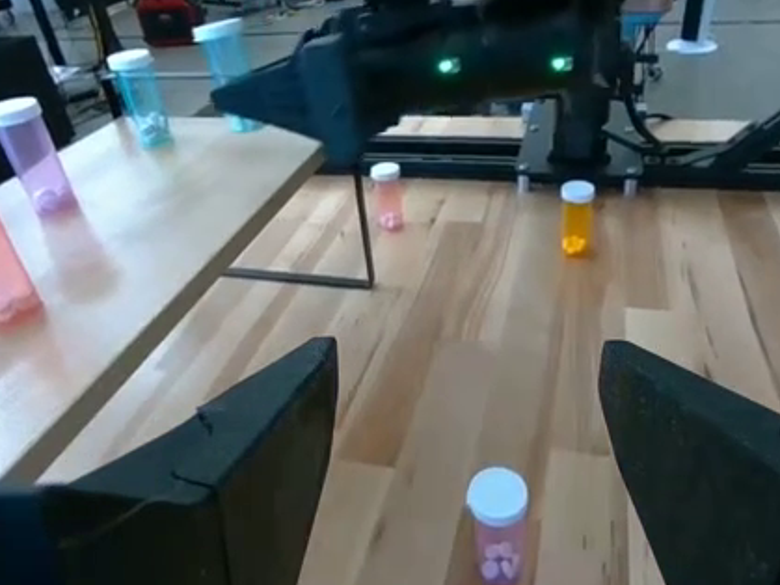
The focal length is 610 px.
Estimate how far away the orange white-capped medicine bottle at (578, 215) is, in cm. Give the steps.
Actual span ≈ 6.4 cm
Endpoints: (578, 181), (578, 256)
Span in pixels = 256 - 181 = 75 px
Depth = focal length * actual span / span in pixels = 610 * 6.4 / 75 = 52.1 cm
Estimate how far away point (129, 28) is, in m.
4.42
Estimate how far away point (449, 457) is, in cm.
36.3
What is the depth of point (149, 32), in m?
4.36
